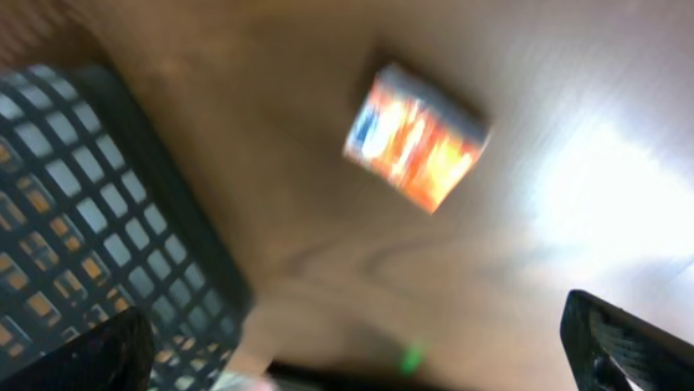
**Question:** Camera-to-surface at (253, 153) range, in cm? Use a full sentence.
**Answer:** The surface at (253, 153) appears at a camera distance of 34.5 centimeters.

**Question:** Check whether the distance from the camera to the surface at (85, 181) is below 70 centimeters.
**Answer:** yes

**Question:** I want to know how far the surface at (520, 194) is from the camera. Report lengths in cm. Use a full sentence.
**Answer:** The surface at (520, 194) sits 25.2 centimeters from the camera.

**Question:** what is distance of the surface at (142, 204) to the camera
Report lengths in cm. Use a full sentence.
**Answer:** In this image, the depth of the surface at (142, 204) is roughly 37.0 centimeters.

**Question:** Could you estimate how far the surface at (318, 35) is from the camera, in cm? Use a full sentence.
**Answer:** In camera coordinates, the surface at (318, 35) has a depth of 25.4 centimeters.

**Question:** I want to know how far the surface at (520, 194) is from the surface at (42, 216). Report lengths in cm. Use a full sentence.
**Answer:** In the real scene, the surface at (520, 194) and the surface at (42, 216) are separated by 34.0 centimeters, point to point.

